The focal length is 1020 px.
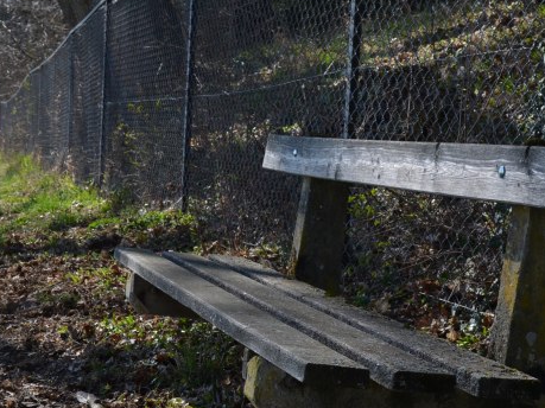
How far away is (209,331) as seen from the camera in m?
5.00

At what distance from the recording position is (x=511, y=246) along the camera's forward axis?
9.07ft

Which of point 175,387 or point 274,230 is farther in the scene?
point 274,230

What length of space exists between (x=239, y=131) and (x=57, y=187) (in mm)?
7567

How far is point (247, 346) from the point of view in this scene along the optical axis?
2869mm

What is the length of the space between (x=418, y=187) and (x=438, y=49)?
5.07 feet

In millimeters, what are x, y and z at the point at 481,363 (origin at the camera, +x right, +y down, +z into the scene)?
(530, 405, 2626)

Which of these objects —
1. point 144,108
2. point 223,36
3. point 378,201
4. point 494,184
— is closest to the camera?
point 494,184

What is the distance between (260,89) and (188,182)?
191cm

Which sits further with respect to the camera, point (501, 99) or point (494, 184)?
point (501, 99)

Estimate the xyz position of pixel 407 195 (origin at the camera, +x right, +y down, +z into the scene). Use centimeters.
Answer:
(66, -4, 501)

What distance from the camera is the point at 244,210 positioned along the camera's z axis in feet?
21.6

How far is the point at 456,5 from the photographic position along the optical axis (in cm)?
442

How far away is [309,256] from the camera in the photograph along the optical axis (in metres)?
4.12

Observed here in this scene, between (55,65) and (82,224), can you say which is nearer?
(82,224)

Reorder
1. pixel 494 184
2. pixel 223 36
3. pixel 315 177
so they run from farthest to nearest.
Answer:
pixel 223 36 → pixel 315 177 → pixel 494 184

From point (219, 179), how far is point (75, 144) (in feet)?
23.4

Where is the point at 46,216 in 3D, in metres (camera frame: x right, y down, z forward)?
(-2.38, 0.13, 10.70)

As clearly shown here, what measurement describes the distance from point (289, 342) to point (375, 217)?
247cm

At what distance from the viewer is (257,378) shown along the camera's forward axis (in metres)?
2.82

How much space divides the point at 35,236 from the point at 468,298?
554cm

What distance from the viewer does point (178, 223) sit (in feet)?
25.8

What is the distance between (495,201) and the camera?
283cm
